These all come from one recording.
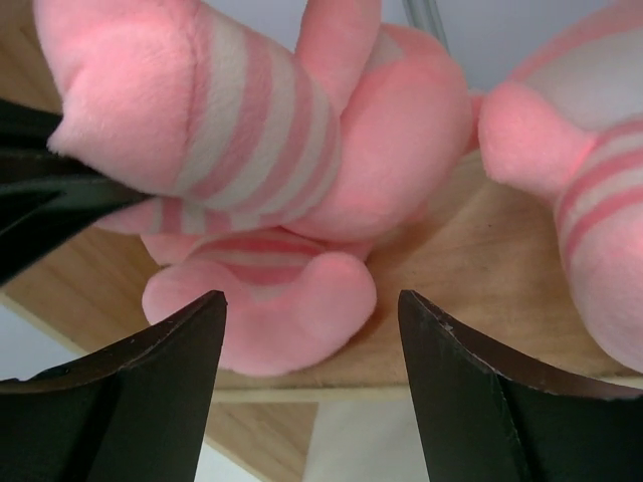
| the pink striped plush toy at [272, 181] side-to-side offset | Left by 0.011 m. |
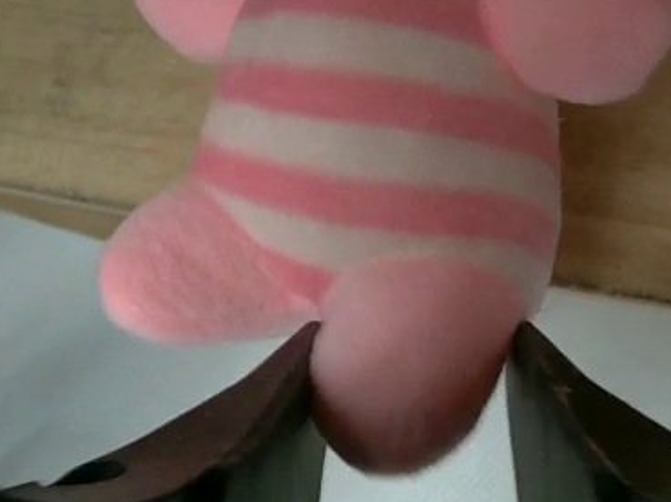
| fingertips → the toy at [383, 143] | 0.044 m. |
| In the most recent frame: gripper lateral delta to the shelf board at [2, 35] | Left by 0.149 m. |
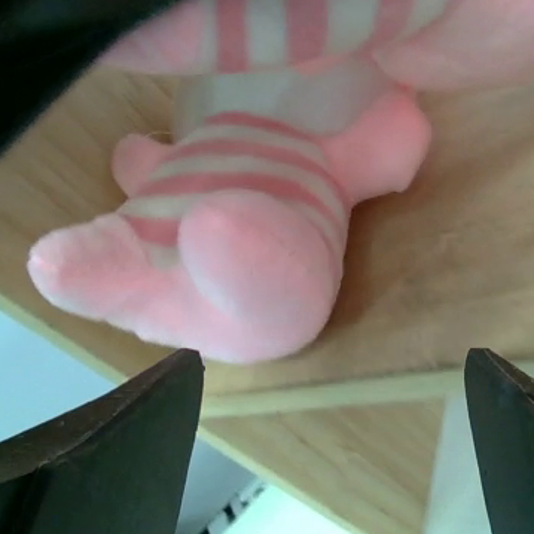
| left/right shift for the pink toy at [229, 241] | Left by 0.029 m. |
